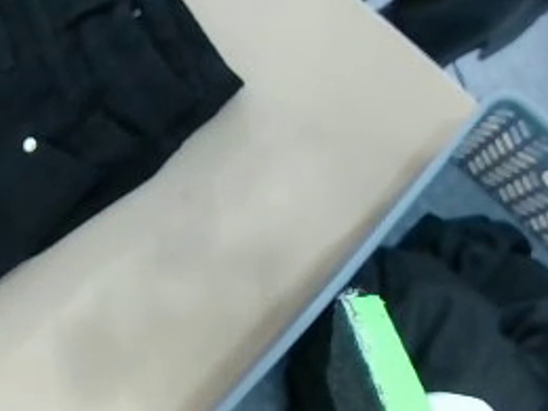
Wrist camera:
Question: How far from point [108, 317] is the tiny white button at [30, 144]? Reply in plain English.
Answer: The distance separating the tiny white button at [30, 144] and point [108, 317] is roughly 5.2 inches.

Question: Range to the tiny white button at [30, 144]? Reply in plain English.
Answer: From the viewpoint of this photo, the tiny white button at [30, 144] is 19.6 inches away.

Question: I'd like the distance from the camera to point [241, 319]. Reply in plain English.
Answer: Looking through the camera, point [241, 319] is about 21.1 inches away.

